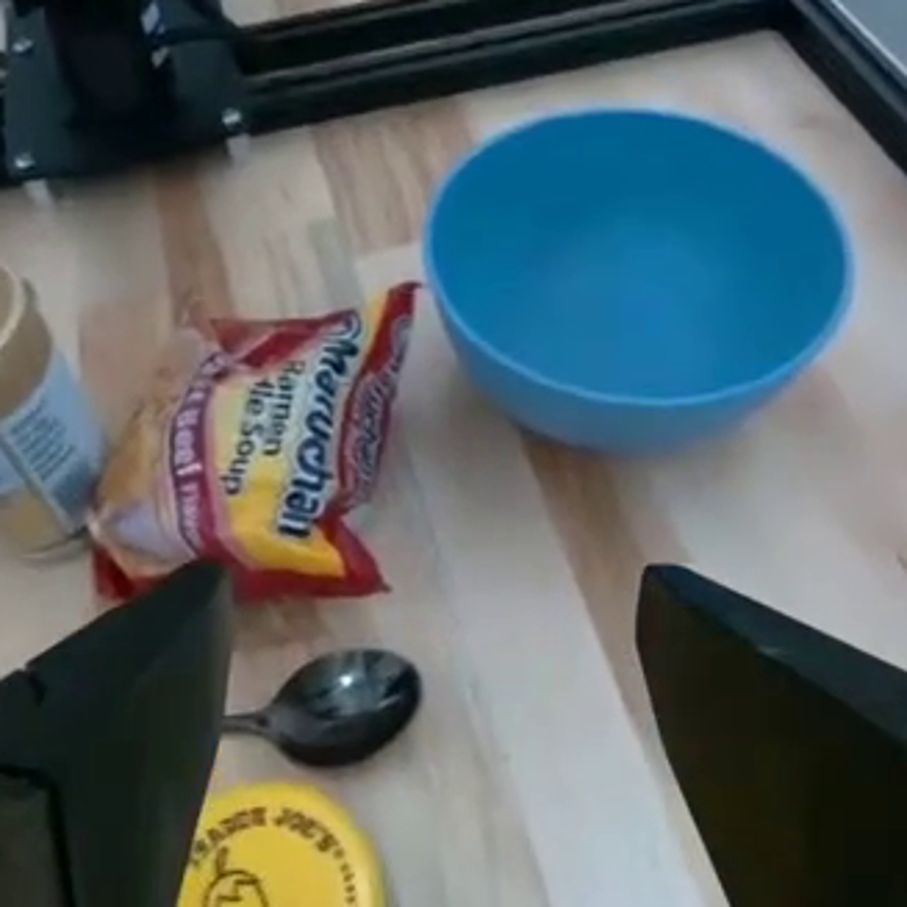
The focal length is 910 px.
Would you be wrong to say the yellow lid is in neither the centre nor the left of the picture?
yes

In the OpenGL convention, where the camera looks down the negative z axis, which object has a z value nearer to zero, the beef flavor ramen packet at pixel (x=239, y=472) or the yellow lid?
the yellow lid

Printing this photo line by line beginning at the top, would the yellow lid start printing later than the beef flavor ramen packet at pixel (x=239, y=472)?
yes

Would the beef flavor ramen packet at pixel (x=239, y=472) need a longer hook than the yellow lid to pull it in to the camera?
yes

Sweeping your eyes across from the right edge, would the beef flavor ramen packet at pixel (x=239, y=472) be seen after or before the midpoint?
after

